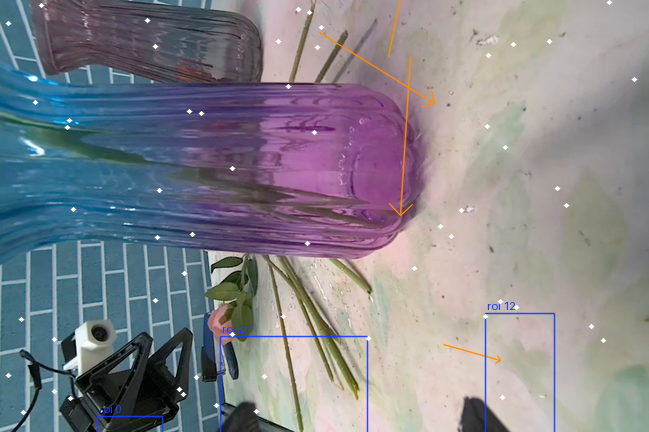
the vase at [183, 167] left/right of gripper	left
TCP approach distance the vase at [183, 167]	9.0 cm
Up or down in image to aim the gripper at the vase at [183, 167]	up
